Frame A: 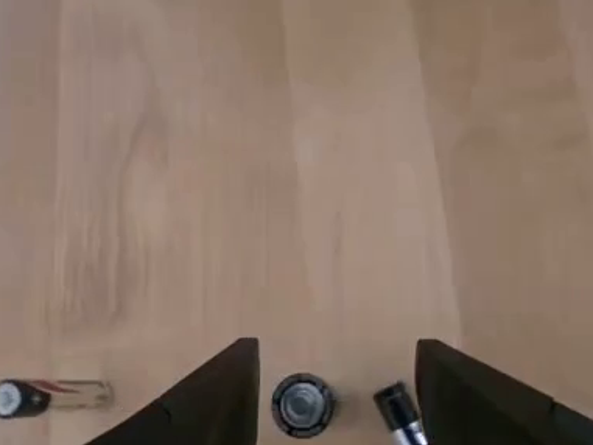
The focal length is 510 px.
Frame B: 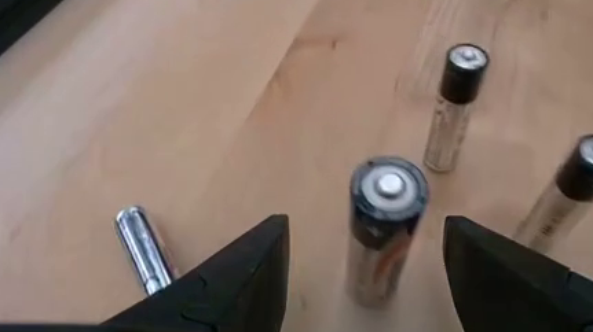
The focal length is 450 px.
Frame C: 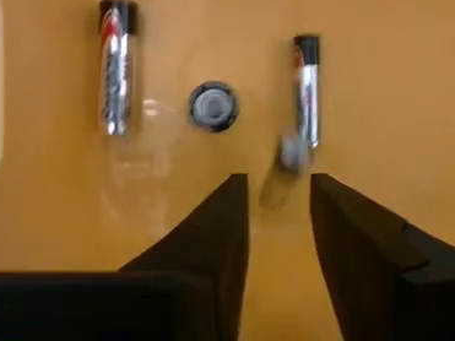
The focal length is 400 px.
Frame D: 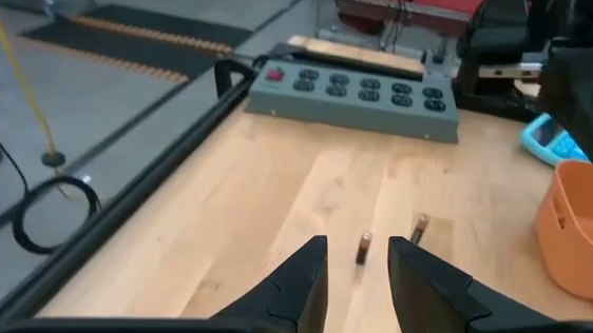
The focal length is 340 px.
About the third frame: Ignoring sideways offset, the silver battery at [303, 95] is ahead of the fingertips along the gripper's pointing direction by 5.3 centimetres.
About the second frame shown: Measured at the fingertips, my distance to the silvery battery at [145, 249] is 6.1 centimetres.
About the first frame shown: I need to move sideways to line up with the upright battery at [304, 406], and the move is 0.9 centimetres left.
